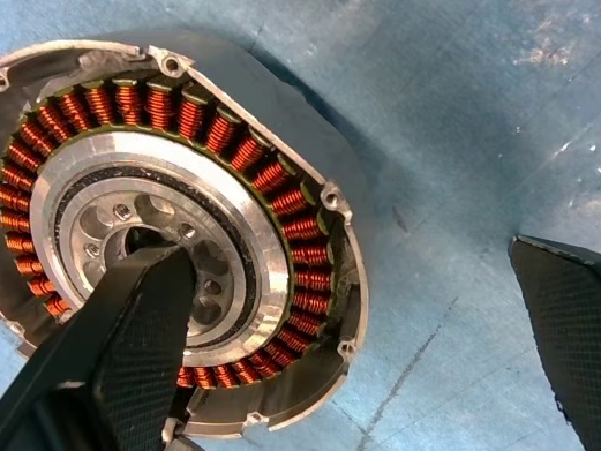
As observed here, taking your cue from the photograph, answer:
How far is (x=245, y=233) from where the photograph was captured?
0.300 feet

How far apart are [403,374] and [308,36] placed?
98 millimetres

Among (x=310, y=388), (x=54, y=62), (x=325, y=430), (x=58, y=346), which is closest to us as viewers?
(x=58, y=346)

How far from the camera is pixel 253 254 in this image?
9.4cm

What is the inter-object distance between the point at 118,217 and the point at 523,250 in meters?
0.086

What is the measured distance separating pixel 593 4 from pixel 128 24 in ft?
0.316

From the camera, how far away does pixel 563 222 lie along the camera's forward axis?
99 millimetres

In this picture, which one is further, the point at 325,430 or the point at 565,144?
the point at 325,430

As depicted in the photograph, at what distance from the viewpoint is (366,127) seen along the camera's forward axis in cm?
10.1

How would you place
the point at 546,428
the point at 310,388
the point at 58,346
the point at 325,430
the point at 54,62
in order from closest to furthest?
the point at 58,346, the point at 54,62, the point at 310,388, the point at 546,428, the point at 325,430

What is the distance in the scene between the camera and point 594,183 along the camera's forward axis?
0.094 metres

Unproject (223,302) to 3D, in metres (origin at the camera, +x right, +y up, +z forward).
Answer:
(-0.017, -0.017, 0.104)

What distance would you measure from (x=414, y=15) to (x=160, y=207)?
64 mm

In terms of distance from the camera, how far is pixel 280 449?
0.171 meters

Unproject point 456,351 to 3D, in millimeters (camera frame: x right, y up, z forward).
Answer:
(44, -35, 126)

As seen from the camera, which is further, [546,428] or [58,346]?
[546,428]

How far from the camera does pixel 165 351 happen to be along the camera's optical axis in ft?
0.273

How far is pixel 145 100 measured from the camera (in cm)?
8.4

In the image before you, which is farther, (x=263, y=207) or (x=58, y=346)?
(x=263, y=207)

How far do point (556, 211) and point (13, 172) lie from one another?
0.118 meters

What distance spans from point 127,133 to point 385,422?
0.119 meters

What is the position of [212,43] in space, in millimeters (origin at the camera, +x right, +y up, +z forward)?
(-17, 36, 90)

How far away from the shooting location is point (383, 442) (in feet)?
0.500
